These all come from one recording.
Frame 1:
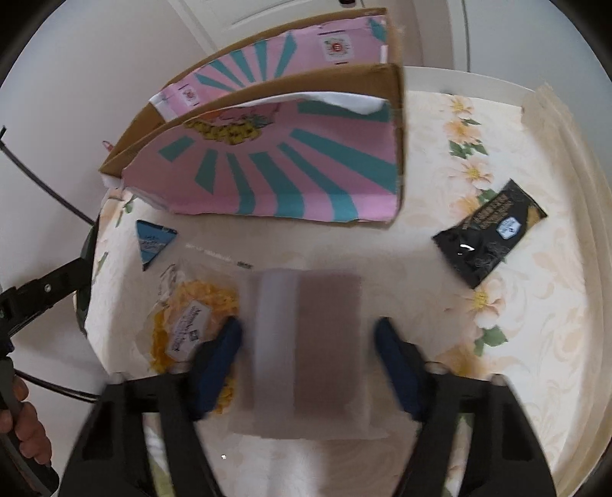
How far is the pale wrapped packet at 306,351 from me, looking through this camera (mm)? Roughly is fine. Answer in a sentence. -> The camera is separated from the pale wrapped packet at 306,351 by 100 mm.
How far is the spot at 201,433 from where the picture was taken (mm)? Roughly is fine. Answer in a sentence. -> The spot at 201,433 is at a depth of 121 mm.
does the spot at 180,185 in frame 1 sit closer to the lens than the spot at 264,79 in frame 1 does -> Yep.
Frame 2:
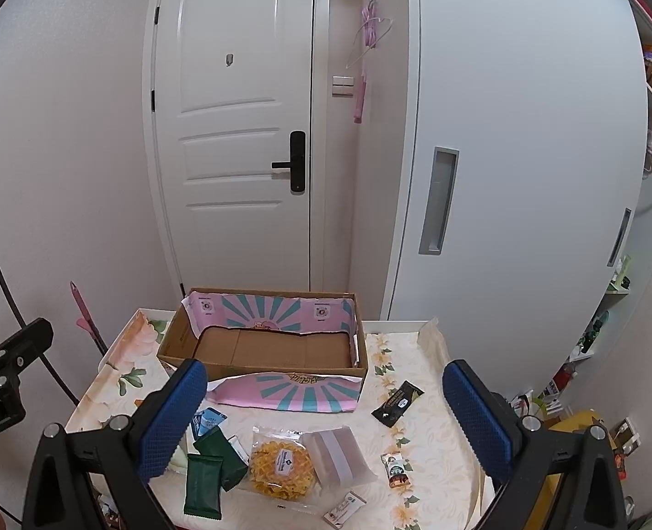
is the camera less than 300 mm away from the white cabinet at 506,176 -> Nope.
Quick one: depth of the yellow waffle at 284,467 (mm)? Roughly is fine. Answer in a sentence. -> The range from the camera to the yellow waffle at 284,467 is 288 mm.
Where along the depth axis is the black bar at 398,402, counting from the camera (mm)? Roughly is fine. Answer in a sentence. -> The camera is separated from the black bar at 398,402 by 403 mm.
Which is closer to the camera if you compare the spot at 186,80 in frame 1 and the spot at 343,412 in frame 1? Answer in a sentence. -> Of the spot at 186,80 in frame 1 and the spot at 343,412 in frame 1, the lower depth value goes to the spot at 343,412 in frame 1.
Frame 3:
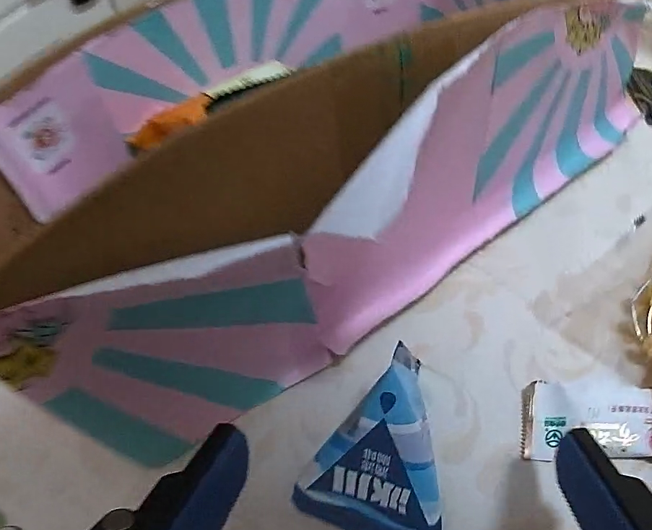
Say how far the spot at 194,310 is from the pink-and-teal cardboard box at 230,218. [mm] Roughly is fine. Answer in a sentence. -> distance from the spot at 194,310 to the pink-and-teal cardboard box at 230,218 is roughly 28 mm
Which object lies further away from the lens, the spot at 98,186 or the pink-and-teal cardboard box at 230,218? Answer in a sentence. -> For the spot at 98,186 versus the pink-and-teal cardboard box at 230,218, the deeper object is the pink-and-teal cardboard box at 230,218.
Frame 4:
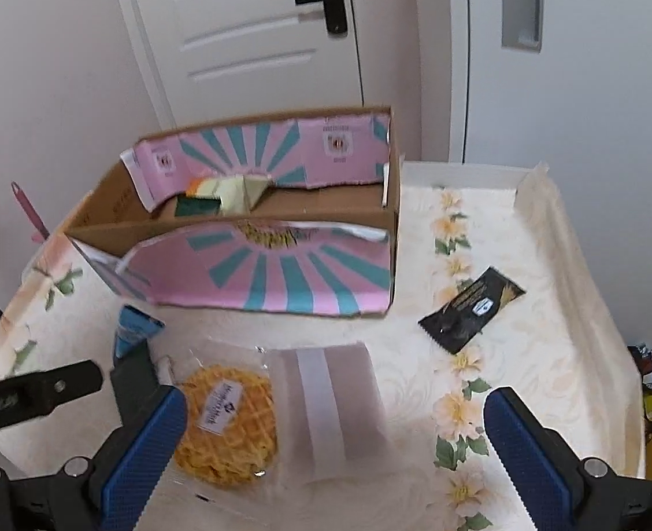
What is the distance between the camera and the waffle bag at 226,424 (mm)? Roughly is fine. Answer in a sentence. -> The depth of the waffle bag at 226,424 is 206 mm.
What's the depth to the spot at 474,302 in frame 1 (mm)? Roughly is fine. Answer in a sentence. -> The spot at 474,302 in frame 1 sits 106 mm from the camera.
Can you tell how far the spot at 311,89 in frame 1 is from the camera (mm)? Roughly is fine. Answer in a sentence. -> In camera coordinates, the spot at 311,89 in frame 1 has a depth of 73 mm.
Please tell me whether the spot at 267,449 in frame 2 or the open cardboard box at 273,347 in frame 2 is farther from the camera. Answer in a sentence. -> Of the spot at 267,449 in frame 2 and the open cardboard box at 273,347 in frame 2, the one sitting further away is the open cardboard box at 273,347 in frame 2.
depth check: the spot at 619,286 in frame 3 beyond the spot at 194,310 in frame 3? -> Yep.
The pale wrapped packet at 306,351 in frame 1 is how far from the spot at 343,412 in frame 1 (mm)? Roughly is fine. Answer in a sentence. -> The vector from the spot at 343,412 in frame 1 to the pale wrapped packet at 306,351 in frame 1 has a length of 34 mm.
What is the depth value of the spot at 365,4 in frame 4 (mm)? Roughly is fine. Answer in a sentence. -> Measured from the camera, the spot at 365,4 in frame 4 is 861 mm away.
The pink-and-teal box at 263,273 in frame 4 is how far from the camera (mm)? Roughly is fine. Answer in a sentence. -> Relative to the camera, the pink-and-teal box at 263,273 in frame 4 sits at a depth of 277 mm.
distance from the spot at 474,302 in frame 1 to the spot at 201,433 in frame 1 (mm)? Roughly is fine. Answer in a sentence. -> A straight line from the spot at 474,302 in frame 1 to the spot at 201,433 in frame 1 would be 198 mm long.
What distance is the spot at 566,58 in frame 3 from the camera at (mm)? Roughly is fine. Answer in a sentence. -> Seen from the camera, the spot at 566,58 in frame 3 lies at a depth of 142 mm.
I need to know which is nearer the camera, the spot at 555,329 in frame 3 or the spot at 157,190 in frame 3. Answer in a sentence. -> Measured from the camera, the closer of the spot at 555,329 in frame 3 and the spot at 157,190 in frame 3 is the spot at 157,190 in frame 3.
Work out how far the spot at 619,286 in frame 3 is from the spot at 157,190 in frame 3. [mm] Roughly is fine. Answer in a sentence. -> From the spot at 619,286 in frame 3 to the spot at 157,190 in frame 3 it is 168 mm.
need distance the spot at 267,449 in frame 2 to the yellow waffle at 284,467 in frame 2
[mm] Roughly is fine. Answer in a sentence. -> Measured point to point, the spot at 267,449 in frame 2 and the yellow waffle at 284,467 in frame 2 are 38 mm apart.
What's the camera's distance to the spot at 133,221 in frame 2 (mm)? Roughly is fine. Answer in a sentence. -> The estimated depth of the spot at 133,221 in frame 2 from the camera is 1082 mm.
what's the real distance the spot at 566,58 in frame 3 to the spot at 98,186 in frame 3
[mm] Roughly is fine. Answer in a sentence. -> As the crow flies, the spot at 566,58 in frame 3 to the spot at 98,186 in frame 3 is 163 mm.
